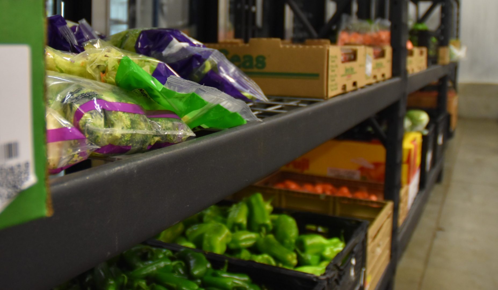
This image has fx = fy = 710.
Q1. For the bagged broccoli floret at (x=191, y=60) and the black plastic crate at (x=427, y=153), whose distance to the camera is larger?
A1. black plastic crate

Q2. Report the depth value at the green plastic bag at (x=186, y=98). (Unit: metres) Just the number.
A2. 1.19

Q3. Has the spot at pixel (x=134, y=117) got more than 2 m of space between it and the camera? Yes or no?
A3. no

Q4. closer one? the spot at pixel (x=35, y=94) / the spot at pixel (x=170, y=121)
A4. spot at pixel (x=35, y=94)

